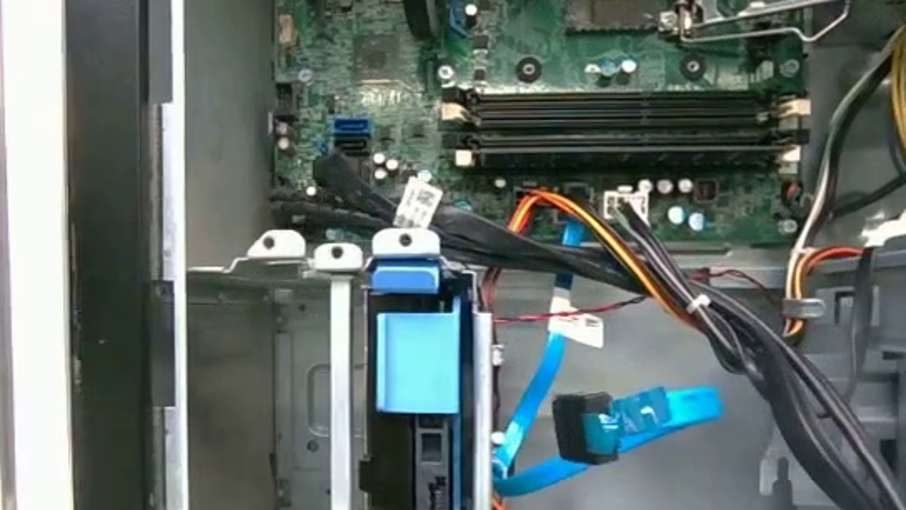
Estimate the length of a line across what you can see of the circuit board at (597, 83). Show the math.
Actual size ≈ 23.8 cm
Endpoints: (282, 83), (803, 83)
Size in pixels = 803 - 282 = 521 px
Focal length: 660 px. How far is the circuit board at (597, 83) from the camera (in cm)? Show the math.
Distance from the camera = focal length * actual size / size in pixels = 660 * 23.8 / 521 = 30.1 cm
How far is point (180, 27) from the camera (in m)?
0.164
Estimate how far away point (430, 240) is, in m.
0.169
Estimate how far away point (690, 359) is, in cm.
32.3
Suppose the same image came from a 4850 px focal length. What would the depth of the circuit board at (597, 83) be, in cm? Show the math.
Distance from the camera = focal length * actual size / size in pixels = 4850 * 23.8 / 521 = 221.6 cm
